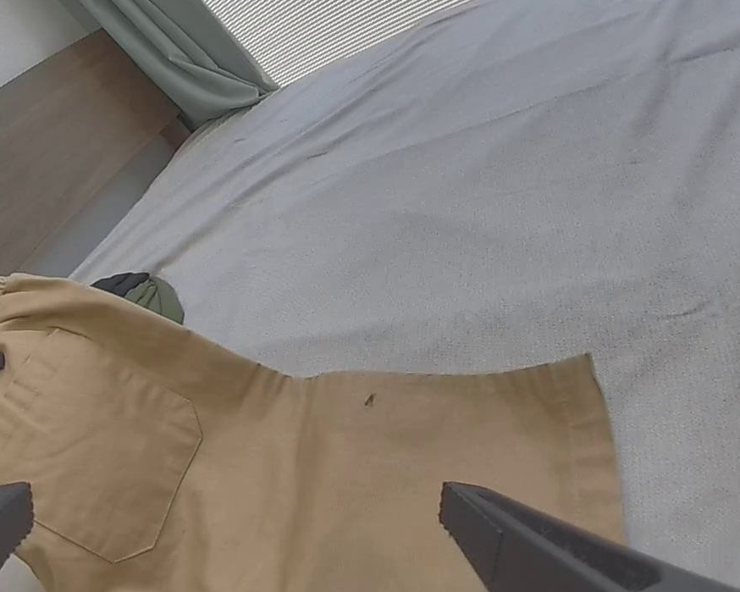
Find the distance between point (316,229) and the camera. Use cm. 49.3 centimetres
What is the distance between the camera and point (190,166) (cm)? 100.3 centimetres
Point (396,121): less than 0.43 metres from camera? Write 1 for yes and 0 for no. 0
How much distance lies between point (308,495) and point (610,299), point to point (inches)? 8.4 inches
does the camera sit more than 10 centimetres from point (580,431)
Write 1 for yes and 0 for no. 1
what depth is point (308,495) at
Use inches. 9.6 inches
